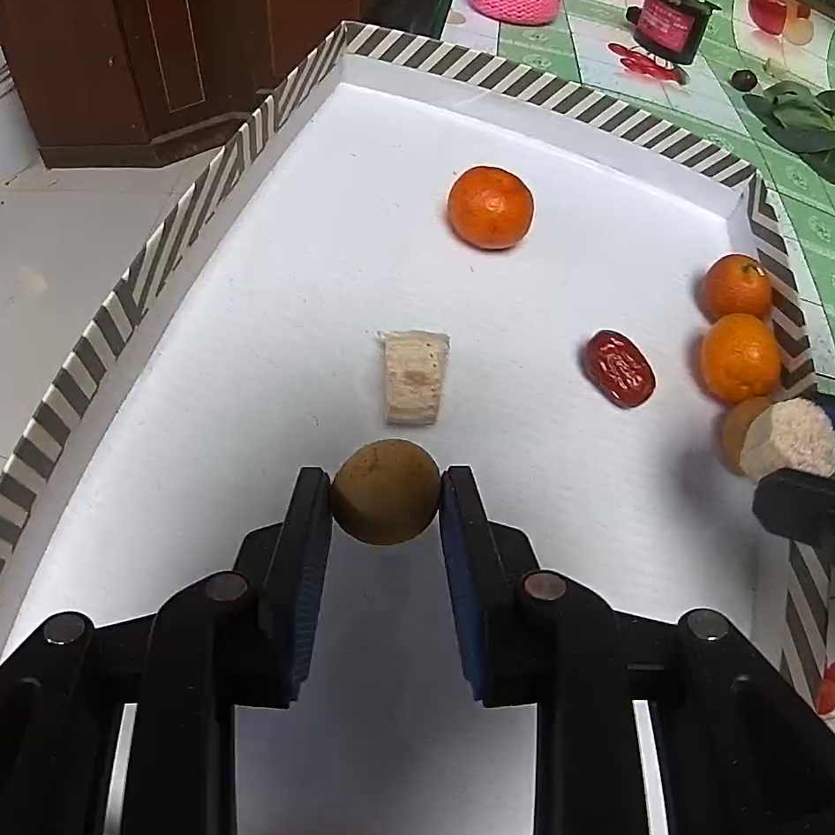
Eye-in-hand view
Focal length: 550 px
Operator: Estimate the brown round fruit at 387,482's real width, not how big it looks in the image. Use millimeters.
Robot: 23 mm.
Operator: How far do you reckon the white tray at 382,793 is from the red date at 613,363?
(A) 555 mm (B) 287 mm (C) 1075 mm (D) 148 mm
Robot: (D) 148 mm
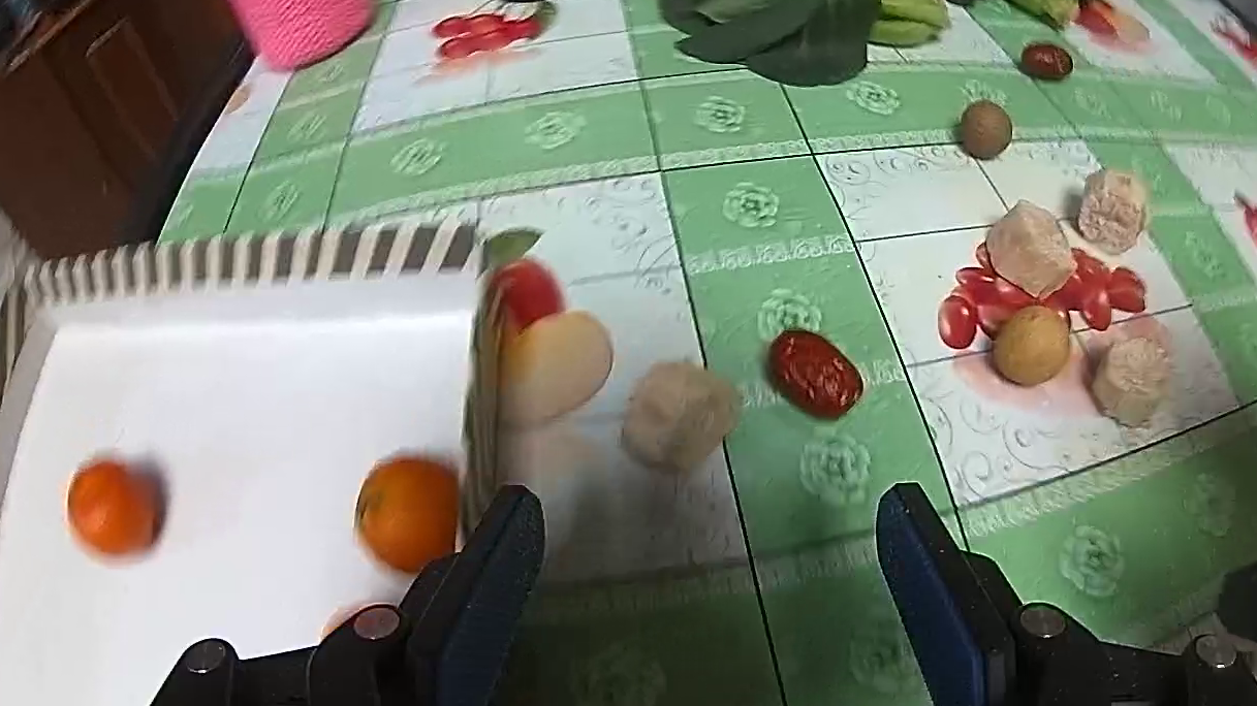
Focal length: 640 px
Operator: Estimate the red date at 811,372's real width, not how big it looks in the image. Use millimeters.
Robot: 19 mm.
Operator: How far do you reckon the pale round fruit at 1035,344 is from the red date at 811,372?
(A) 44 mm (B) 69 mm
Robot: (B) 69 mm
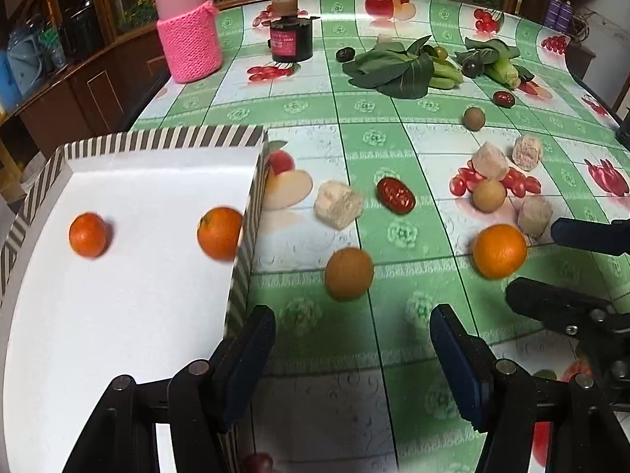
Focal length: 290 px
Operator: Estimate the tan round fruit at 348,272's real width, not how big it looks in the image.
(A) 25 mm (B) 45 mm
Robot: (A) 25 mm
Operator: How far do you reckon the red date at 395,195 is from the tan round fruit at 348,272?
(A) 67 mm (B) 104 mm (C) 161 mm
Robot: (A) 67 mm
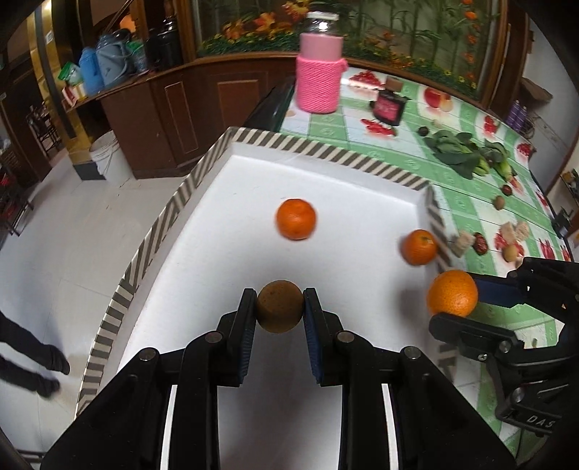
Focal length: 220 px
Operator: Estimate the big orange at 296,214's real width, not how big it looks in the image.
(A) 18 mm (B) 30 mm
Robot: (B) 30 mm
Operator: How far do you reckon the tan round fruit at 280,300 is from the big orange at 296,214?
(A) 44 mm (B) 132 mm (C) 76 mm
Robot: (C) 76 mm
